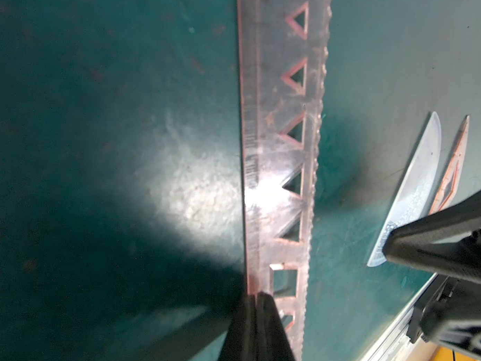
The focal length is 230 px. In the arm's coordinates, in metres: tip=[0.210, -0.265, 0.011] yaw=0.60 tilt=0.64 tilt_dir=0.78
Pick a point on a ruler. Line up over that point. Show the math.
Ruler: pixel (282, 1)
Going straight down, the gripper lands at: (252, 302)
Gap right in the image ≈ 0.010 m
Gap up in the image ≈ 0.101 m
Image right, in the arm's axes = (cos(yaw), sin(yaw)) = (cos(0.60), sin(0.60)) = (0.825, 0.565)
Image up, in the arm's axes = (-sin(yaw), cos(yaw)) = (-0.565, 0.825)
Move = gap right × image right + gap up × image up = 0.010 × (0.825, 0.565) + 0.101 × (-0.565, 0.825) = (-0.049, 0.089) m
Target = tip + move = (0.210, -0.265) + (-0.049, 0.089) = (0.161, -0.176) m
Length of the move = √((-0.049)² + 0.089²) = 0.102 m
Lined up to begin with (within 0.02 m)? 0.102 ≥ 0.02, so no
